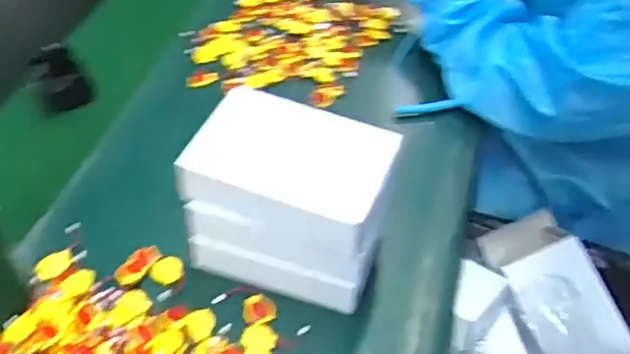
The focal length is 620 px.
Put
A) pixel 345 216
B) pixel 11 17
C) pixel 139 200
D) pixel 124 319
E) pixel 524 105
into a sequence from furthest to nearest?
pixel 11 17 → pixel 524 105 → pixel 139 200 → pixel 124 319 → pixel 345 216

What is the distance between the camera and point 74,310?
464mm

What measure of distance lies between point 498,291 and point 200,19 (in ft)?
1.537

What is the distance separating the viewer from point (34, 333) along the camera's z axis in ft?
1.481

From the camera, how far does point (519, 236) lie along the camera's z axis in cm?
72.2

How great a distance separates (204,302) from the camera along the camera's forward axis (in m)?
0.495

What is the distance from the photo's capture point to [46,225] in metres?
0.530

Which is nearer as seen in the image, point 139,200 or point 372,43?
point 139,200

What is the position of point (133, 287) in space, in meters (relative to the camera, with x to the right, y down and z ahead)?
(-0.145, 0.088, 0.492)

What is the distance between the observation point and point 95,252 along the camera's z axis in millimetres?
526

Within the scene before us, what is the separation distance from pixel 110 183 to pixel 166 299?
0.483 feet

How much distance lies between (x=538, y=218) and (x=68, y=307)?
526 mm

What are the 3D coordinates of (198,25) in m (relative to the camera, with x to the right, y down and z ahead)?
(-0.142, -0.184, 0.751)

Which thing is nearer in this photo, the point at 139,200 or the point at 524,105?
the point at 139,200

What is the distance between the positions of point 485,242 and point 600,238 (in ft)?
0.840

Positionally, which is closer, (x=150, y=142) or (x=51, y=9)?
(x=150, y=142)

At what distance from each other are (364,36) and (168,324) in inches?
16.91

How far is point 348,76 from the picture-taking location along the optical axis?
70.0 centimetres

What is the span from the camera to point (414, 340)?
47.1cm

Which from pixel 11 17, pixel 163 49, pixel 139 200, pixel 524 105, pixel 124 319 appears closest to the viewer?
pixel 124 319

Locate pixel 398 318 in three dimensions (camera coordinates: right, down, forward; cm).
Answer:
(6.5, 11.0, 48.9)

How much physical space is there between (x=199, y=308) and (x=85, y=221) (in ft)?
0.449

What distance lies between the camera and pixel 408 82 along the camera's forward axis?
27.13 inches
